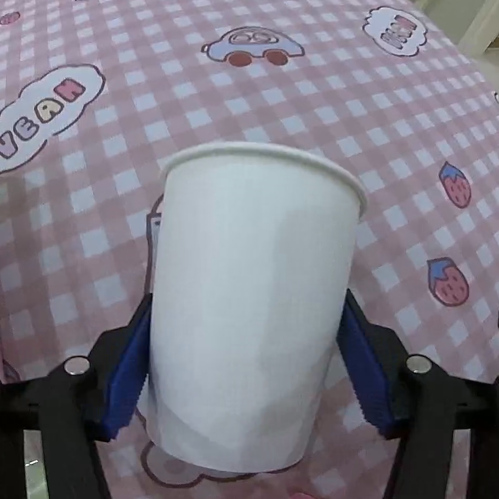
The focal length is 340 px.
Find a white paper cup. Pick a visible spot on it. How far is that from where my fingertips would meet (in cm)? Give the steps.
Where the fingertips would meet: pixel (244, 300), depth ≈ 13.1 cm
White paper cup: pixel (256, 247), depth ≈ 8.0 cm
Ahead = object depth - fingertip depth = 8.0 - 13.1 = -5.1 cm
Right of the fingertips ≈ 0.3 cm
Down from the fingertips ≈ -2.7 cm
Straight-line distance = √(ahead² + right² + down²) = √((-5.1)² + 0.3² + (-2.7)²) = 5.8 cm
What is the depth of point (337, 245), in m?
0.089
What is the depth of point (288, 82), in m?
0.201
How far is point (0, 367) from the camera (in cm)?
8.8
